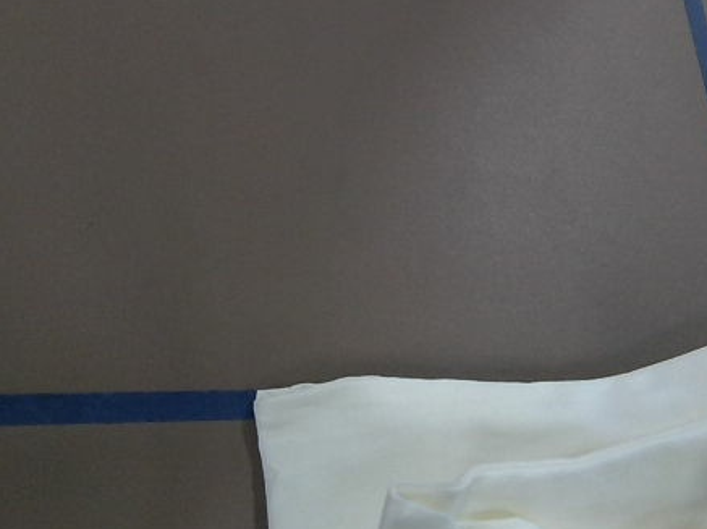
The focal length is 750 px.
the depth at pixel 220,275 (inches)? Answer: 10.8 inches
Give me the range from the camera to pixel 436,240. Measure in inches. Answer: 11.3 inches
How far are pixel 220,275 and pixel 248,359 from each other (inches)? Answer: 1.3 inches
